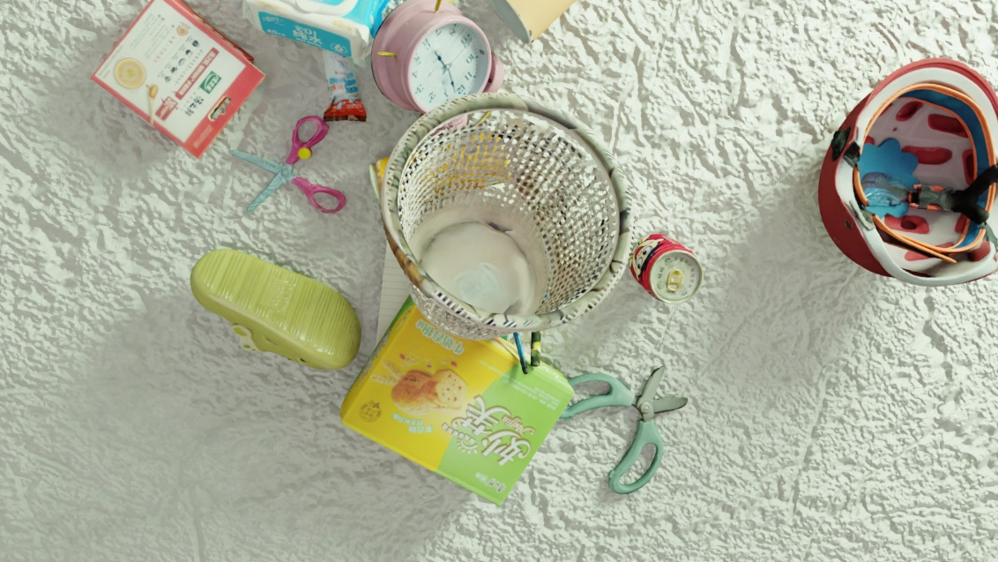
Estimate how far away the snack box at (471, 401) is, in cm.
90.2
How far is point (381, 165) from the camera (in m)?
0.840
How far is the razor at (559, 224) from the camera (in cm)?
92.4
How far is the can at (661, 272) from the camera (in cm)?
90.7
